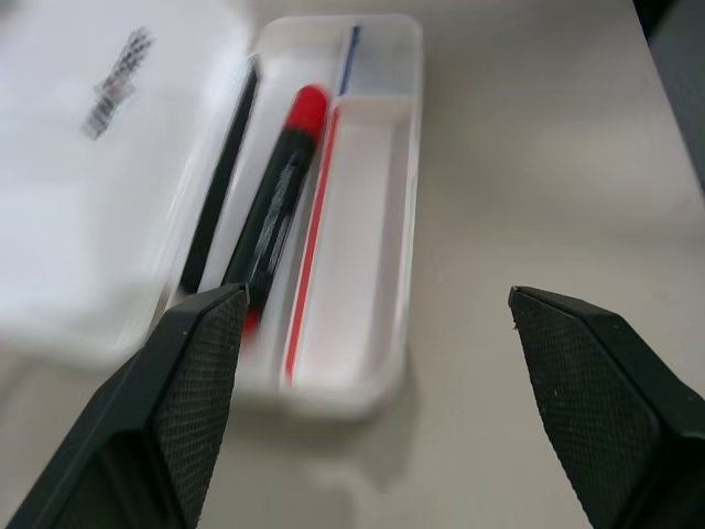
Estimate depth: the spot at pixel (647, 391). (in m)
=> Somewhere near 0.061 meters.
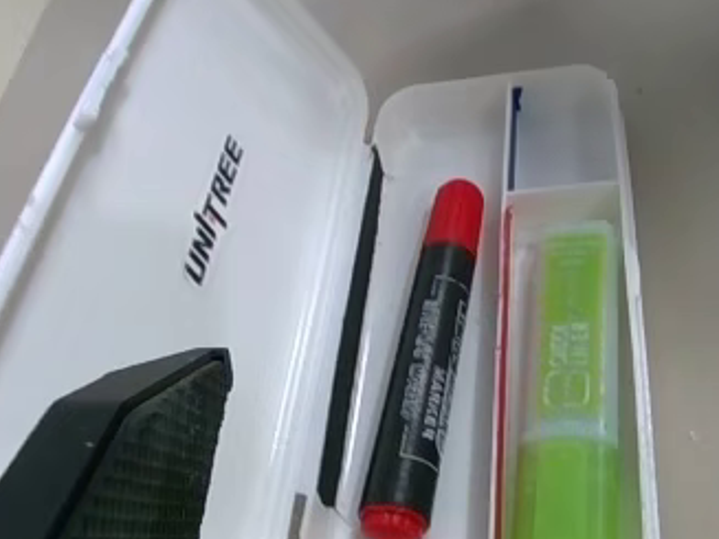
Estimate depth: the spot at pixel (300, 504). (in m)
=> Somewhere near 0.231 meters.
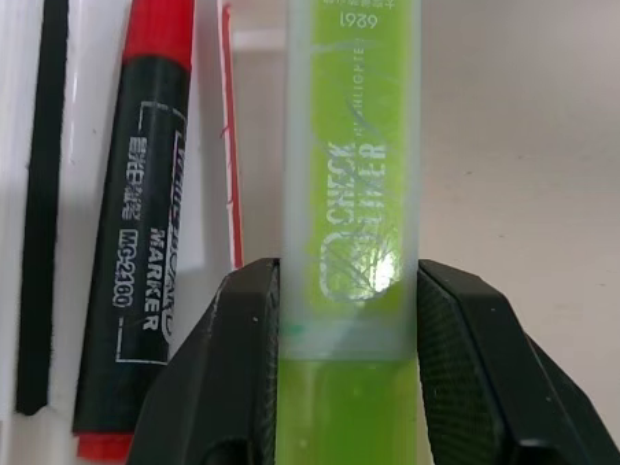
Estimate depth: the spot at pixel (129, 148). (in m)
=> Somewhere near 0.122 meters.
